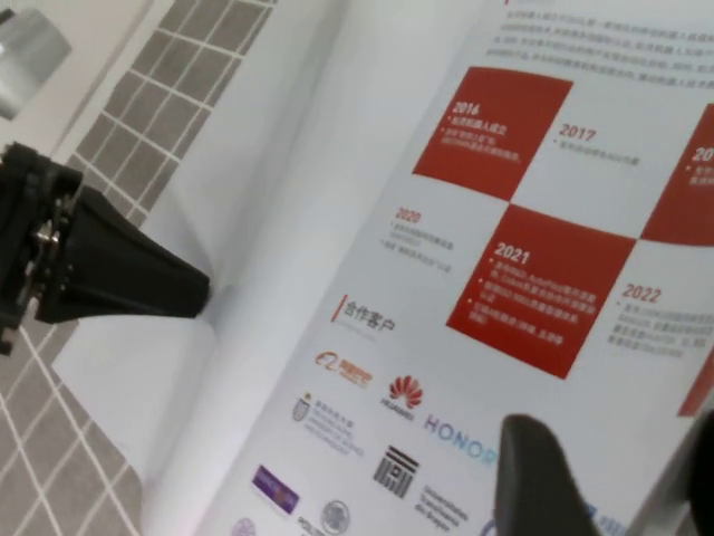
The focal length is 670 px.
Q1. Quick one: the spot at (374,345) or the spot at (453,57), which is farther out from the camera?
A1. spot at (453,57)

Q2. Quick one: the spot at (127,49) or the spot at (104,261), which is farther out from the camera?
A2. spot at (127,49)

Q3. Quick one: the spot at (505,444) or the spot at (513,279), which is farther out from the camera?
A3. spot at (513,279)

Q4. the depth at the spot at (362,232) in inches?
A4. 11.0

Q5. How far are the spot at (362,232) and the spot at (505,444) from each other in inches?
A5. 7.2

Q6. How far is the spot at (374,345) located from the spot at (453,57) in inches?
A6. 5.1

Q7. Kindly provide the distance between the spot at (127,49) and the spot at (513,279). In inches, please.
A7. 17.1

